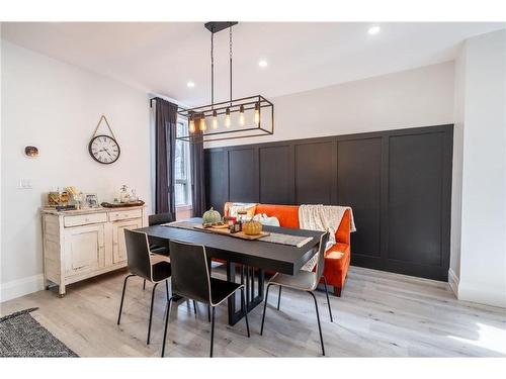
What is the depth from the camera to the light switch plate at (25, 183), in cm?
268.8
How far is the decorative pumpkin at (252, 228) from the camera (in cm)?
214.5
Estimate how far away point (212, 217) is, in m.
2.607
